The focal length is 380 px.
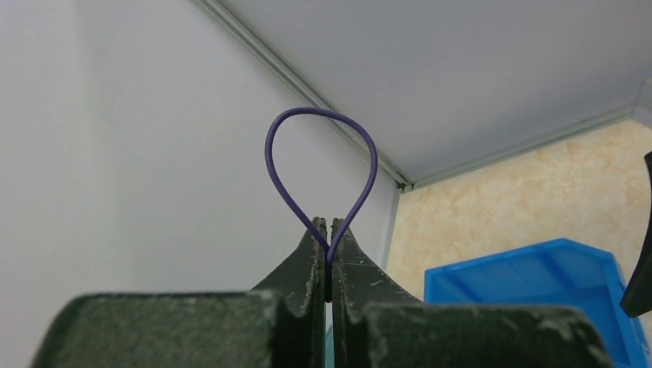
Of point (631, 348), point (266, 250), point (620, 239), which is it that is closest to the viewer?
point (631, 348)

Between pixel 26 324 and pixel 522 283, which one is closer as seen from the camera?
pixel 26 324

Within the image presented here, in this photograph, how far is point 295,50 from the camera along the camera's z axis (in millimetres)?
776

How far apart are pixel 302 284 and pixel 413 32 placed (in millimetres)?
681

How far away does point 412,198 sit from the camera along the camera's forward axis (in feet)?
2.938

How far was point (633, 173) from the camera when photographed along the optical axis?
556mm

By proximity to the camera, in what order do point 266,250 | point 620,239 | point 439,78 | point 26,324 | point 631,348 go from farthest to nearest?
point 439,78 → point 266,250 → point 620,239 → point 26,324 → point 631,348

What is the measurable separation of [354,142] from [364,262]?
2.696 feet

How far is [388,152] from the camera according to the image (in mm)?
935

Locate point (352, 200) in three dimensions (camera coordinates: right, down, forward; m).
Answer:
(0.061, 0.037, 0.861)

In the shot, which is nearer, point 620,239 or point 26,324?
point 26,324

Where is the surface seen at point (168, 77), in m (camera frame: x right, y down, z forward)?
(-0.270, -0.182, 0.641)

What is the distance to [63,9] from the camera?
0.556 m

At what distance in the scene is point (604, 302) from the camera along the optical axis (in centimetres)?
48.6

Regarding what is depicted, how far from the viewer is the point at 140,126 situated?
0.584 metres

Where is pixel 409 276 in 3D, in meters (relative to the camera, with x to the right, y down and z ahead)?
(0.170, 0.187, 0.758)

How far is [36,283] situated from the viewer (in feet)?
1.459

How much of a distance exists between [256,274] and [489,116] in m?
0.559

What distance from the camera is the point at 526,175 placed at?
695mm

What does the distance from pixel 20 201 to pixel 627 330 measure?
0.721 meters

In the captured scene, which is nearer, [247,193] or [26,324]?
[26,324]

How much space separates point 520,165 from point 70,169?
0.751 m

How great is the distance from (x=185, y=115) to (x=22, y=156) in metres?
0.237
